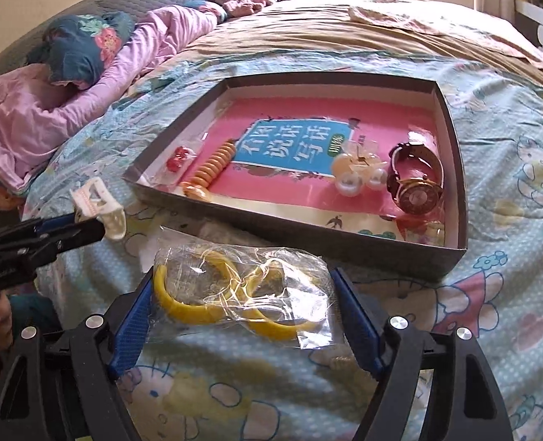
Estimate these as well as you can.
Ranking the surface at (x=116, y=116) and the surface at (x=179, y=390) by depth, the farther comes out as the surface at (x=116, y=116).
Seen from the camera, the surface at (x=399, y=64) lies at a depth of 32.9 cm.
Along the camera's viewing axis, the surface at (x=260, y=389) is 12.2 cm out.
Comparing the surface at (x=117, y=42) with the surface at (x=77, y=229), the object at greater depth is the surface at (x=117, y=42).
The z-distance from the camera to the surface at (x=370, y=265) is 15.5 cm.
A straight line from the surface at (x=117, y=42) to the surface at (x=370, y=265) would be 85.9 cm long.
